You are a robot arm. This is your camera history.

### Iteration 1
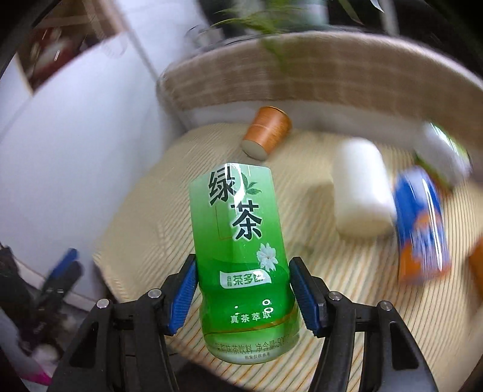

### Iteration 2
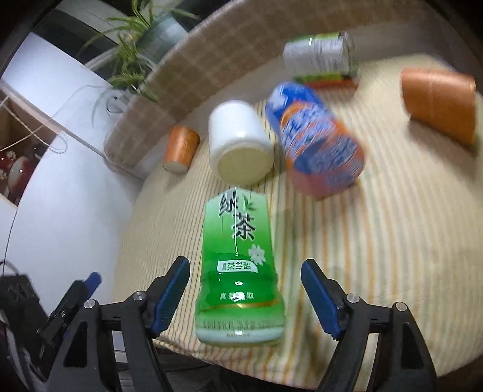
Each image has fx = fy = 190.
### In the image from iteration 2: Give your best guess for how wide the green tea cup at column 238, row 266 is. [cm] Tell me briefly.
Looks like 4.9 centimeters.

